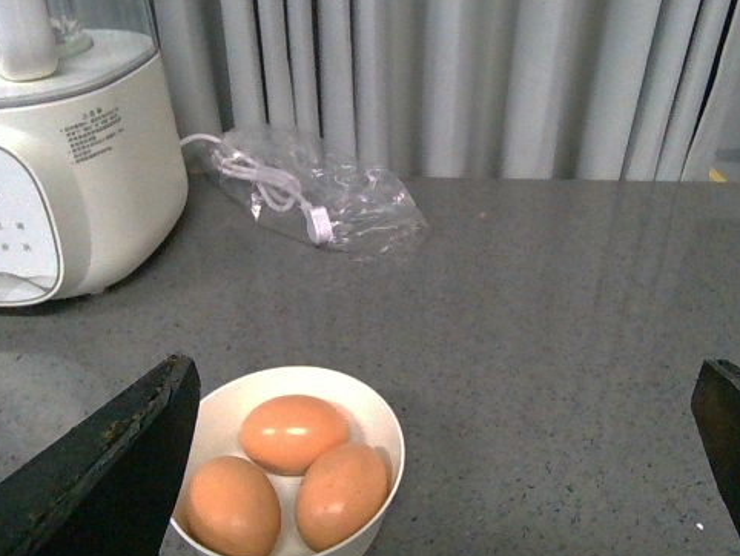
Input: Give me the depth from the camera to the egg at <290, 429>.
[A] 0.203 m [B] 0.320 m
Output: B
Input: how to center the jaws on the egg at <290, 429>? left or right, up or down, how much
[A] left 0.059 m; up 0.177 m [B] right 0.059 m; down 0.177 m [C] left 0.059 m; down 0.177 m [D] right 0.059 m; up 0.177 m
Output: C
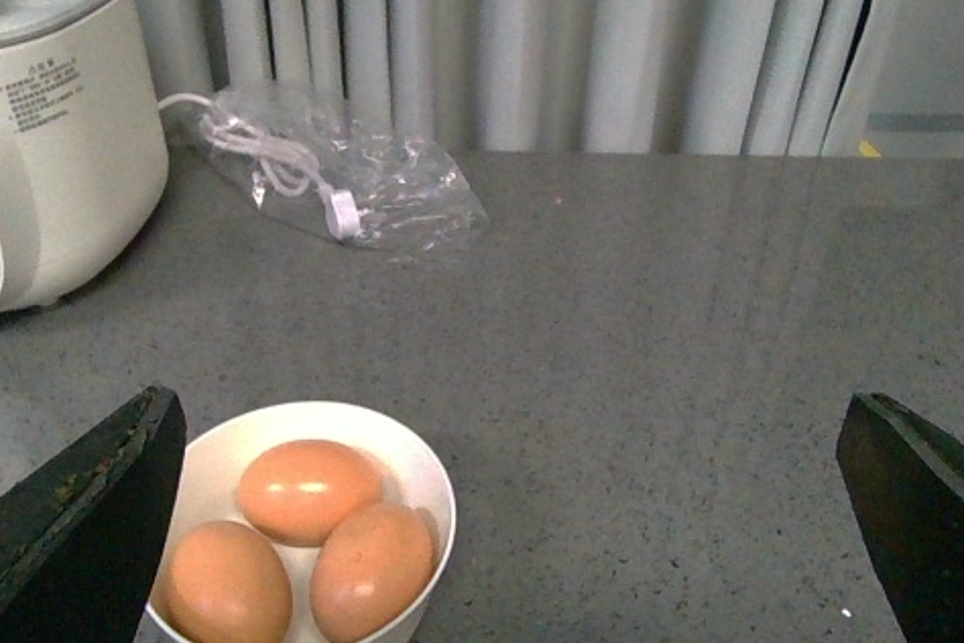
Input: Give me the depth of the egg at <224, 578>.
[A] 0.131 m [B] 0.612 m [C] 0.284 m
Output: C
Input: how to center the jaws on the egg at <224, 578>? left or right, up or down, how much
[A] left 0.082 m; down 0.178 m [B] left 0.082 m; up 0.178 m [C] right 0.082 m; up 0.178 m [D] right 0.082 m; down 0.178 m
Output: A
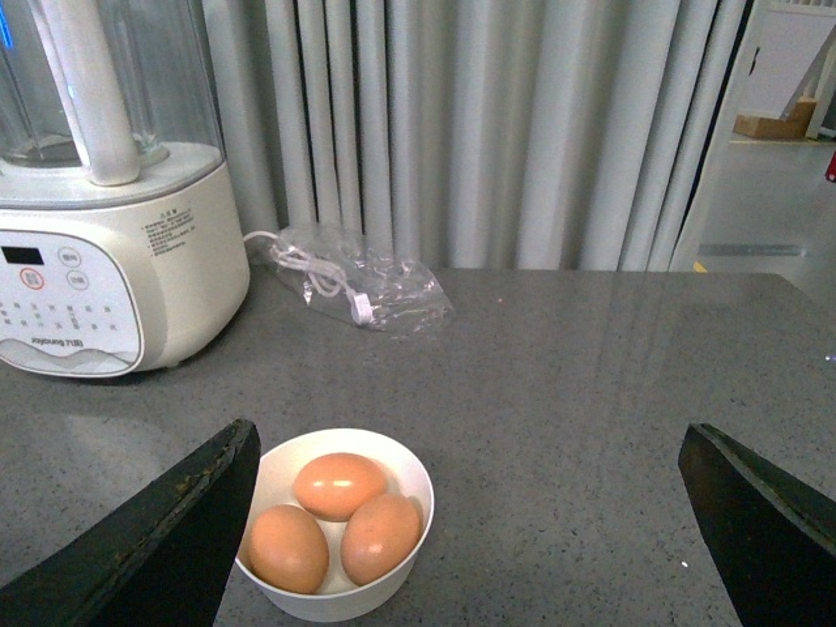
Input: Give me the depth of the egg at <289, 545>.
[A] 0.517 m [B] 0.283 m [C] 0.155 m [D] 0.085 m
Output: B
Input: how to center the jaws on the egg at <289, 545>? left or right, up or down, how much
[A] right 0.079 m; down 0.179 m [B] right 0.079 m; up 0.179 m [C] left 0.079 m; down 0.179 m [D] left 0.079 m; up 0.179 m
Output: C
